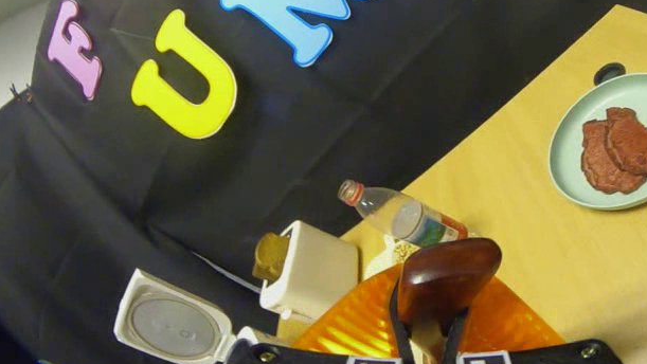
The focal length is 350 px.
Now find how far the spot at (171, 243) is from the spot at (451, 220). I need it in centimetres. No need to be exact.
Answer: About 101 centimetres.
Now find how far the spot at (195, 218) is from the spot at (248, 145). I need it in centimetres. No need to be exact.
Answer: About 38 centimetres.
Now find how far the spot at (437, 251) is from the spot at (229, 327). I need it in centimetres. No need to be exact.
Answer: About 74 centimetres.
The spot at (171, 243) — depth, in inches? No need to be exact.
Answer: Looks like 44 inches.
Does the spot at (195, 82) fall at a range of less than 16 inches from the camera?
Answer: no
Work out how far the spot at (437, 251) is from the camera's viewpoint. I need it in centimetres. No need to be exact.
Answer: The spot at (437, 251) sits about 9 centimetres away.
